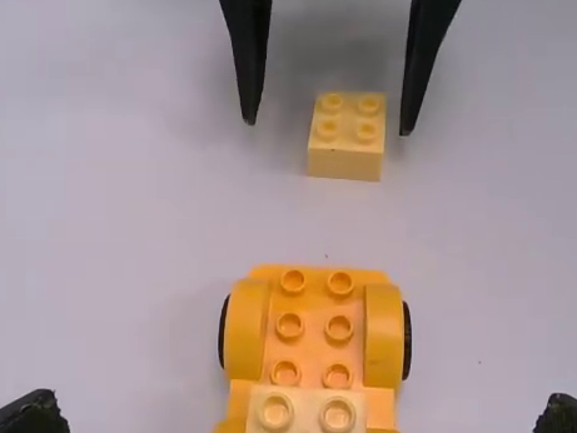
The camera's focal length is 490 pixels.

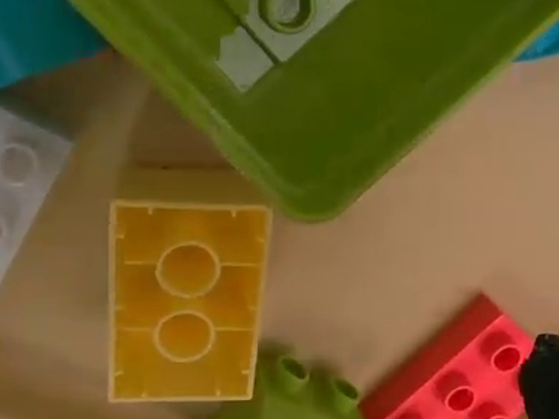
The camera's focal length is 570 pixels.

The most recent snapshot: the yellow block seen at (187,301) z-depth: 12 centimetres
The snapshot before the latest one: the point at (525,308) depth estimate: 18 centimetres
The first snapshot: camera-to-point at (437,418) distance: 16 centimetres
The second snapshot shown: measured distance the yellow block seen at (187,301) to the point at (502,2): 8 centimetres
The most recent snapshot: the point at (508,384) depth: 16 centimetres
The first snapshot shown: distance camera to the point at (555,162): 22 centimetres
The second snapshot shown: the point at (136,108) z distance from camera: 12 centimetres
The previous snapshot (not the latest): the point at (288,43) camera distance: 28 centimetres
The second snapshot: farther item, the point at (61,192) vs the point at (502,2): The point at (61,192)
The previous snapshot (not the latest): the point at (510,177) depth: 21 centimetres
